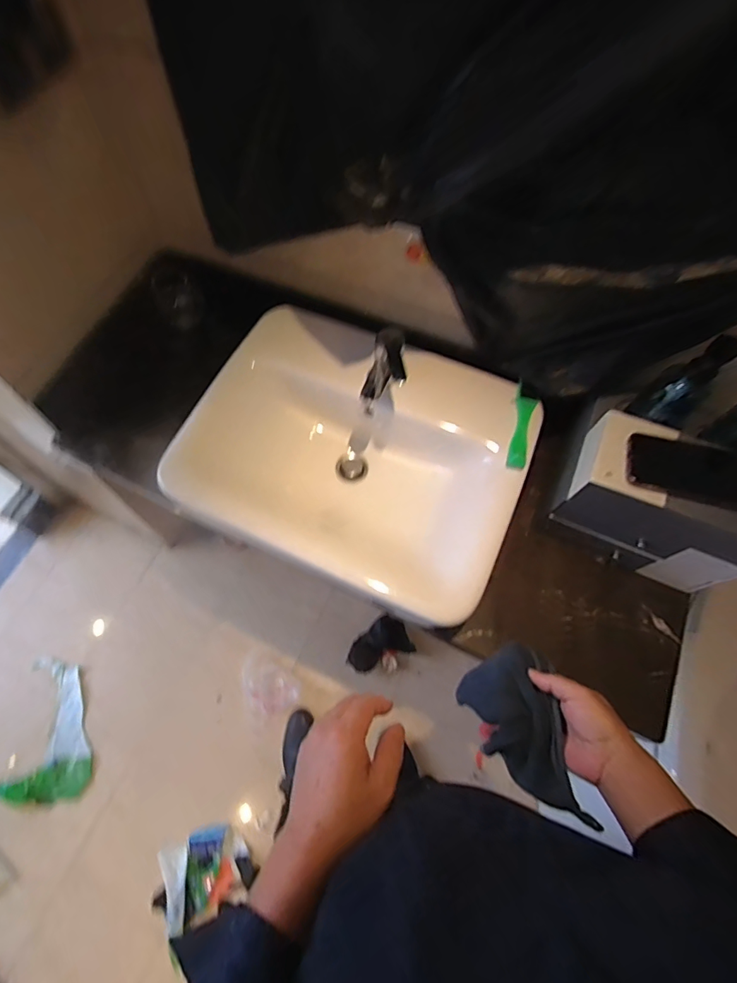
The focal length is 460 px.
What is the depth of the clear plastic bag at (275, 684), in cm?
137.2
